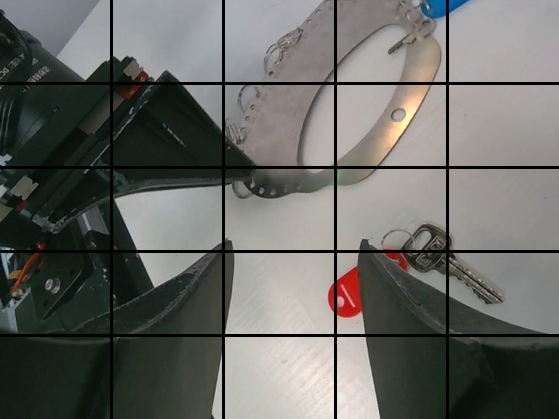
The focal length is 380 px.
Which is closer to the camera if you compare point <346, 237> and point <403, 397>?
I'd say point <403, 397>.
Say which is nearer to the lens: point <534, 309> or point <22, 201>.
Point <534, 309> sits closer.
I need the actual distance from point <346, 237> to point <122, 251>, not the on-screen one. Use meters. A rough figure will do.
It comes to 0.22m.
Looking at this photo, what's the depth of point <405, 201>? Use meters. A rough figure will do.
About 0.21m.
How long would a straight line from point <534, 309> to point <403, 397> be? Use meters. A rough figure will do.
Around 0.11m, point to point.
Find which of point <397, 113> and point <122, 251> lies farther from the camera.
It would be point <122, 251>.
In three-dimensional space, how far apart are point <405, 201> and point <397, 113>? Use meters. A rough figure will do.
0.06m
